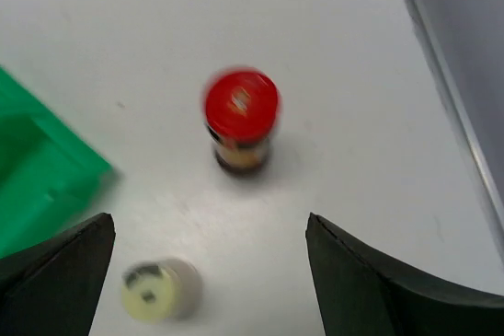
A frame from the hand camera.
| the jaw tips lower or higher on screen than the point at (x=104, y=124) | Lower. |
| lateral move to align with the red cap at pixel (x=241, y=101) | Right 1.9 centimetres. |
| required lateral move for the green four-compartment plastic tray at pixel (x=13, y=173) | Left. |
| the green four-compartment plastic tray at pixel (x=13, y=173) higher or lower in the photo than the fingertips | Higher. |
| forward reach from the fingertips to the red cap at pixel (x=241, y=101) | 16.1 centimetres. |
